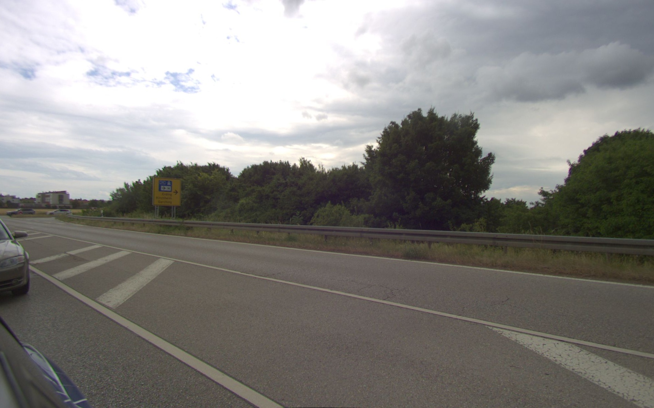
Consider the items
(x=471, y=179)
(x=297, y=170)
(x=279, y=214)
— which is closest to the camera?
(x=471, y=179)

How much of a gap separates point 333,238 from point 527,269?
24.8 feet

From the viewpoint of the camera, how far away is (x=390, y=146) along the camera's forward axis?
21.2 m

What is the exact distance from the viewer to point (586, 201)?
10.9 meters

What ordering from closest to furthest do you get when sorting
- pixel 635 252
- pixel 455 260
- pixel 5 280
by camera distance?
pixel 5 280 → pixel 635 252 → pixel 455 260

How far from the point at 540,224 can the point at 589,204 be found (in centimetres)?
179

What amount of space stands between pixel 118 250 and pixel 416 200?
1494cm

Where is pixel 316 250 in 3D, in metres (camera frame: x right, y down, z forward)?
(-0.18, 1.56, 11.38)

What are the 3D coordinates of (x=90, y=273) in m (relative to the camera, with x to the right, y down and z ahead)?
(-5.41, 1.60, 7.94)

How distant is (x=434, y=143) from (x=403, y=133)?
2.01 meters

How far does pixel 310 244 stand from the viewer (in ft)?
39.4

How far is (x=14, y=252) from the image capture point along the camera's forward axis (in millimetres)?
5484

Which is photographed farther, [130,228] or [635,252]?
[130,228]

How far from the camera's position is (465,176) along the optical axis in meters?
20.2

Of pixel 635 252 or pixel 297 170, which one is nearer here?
pixel 635 252

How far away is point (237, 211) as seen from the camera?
98.8 ft

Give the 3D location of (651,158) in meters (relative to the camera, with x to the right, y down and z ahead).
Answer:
(10.08, -1.31, 10.39)

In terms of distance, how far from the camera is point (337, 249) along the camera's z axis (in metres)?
11.0

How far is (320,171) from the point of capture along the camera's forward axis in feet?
105

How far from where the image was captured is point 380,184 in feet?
75.0

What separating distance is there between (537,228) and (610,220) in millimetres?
3365

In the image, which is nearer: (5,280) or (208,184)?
(5,280)

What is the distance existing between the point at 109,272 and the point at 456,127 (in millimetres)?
20007
